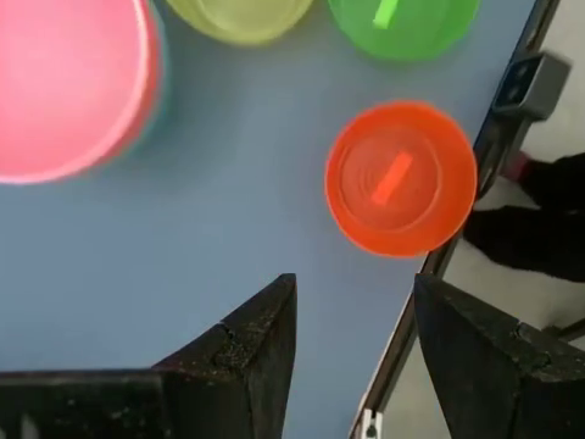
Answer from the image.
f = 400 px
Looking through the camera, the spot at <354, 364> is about 0.37 m away.
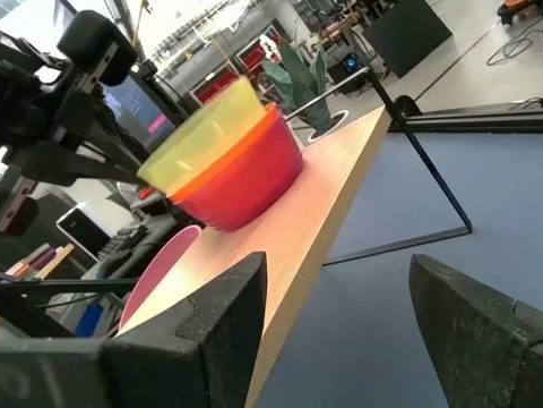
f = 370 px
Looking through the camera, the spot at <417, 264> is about 0.09 m away.
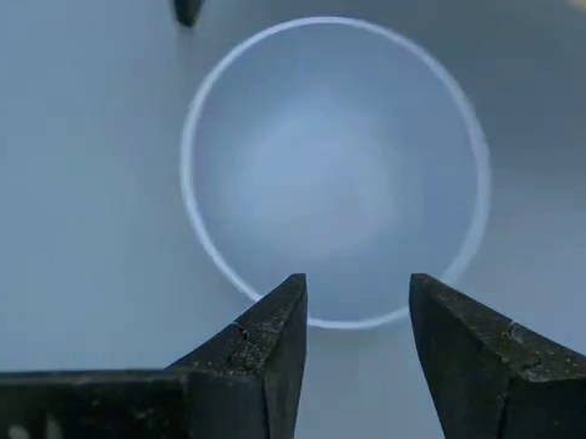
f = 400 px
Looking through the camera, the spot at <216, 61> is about 0.28 m away.
